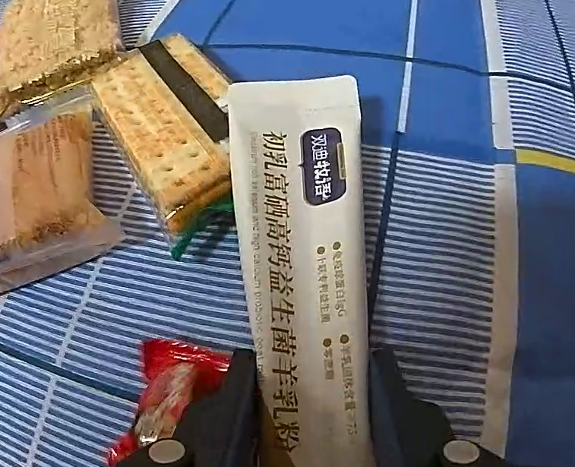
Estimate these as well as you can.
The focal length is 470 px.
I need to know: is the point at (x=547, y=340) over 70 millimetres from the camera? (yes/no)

Yes

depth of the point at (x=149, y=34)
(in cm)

I'd estimate 22.2 centimetres.

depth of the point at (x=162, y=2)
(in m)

It's roughly 0.238 metres from the lens.

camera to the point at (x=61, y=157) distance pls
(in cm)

It's roughly 15.3 centimetres from the lens.

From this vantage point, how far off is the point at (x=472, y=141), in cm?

Maybe 16.4 centimetres.

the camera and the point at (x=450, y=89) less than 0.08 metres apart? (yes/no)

No

